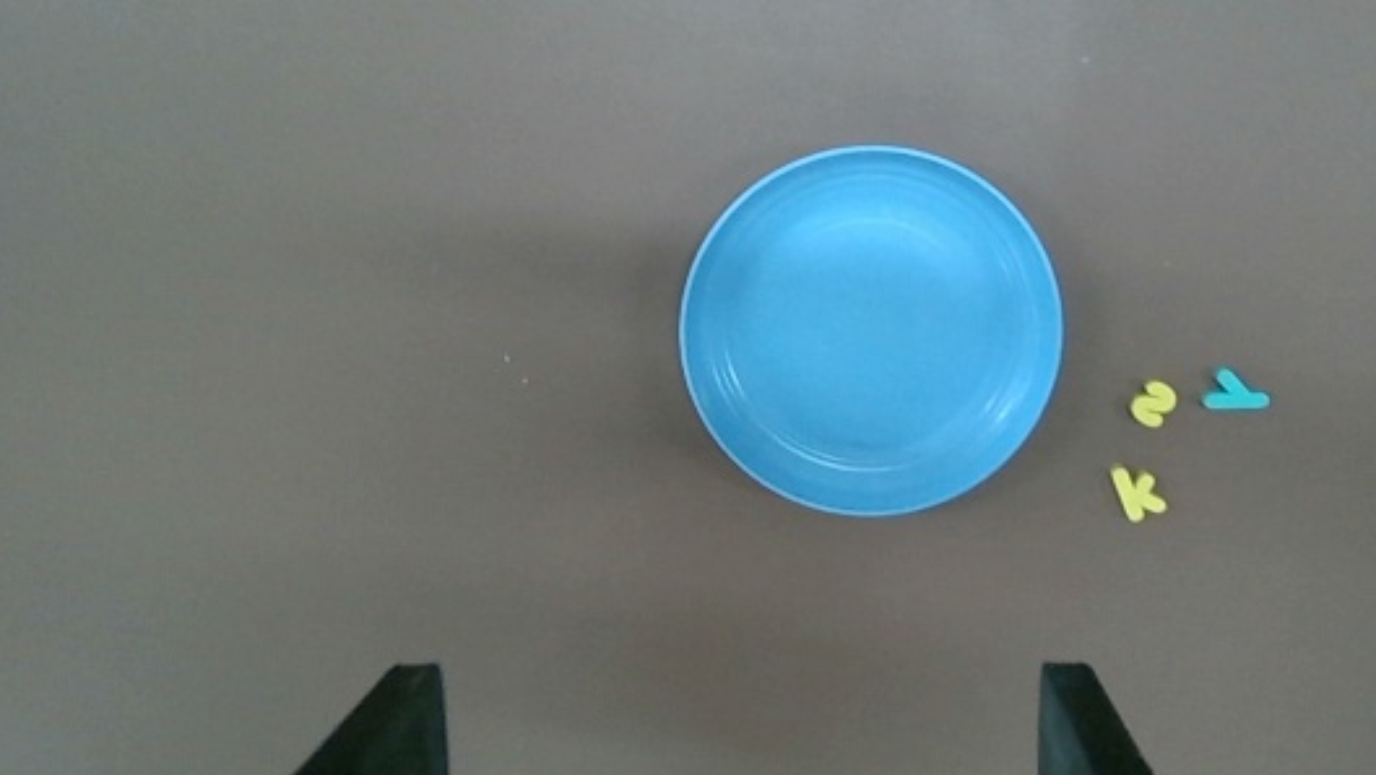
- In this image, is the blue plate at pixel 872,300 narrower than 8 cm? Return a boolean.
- False
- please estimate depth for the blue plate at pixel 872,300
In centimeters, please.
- Roughly 53.8 cm.
